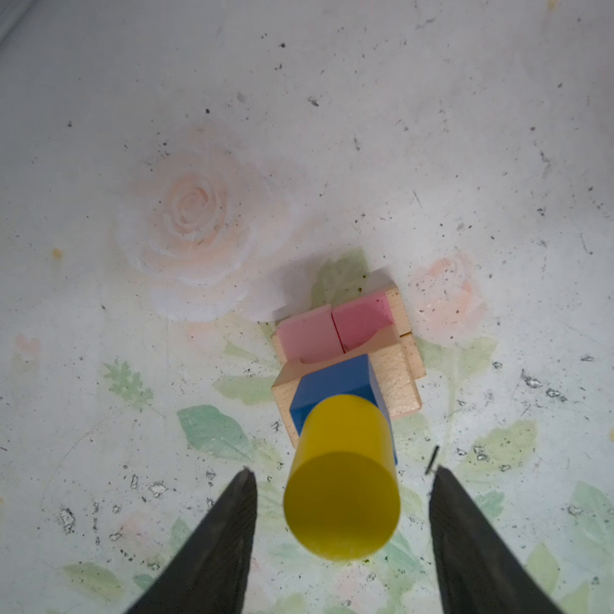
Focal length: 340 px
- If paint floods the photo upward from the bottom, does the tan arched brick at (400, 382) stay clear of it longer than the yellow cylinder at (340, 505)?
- Yes.
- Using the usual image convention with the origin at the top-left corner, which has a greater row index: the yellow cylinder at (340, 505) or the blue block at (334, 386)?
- The yellow cylinder.
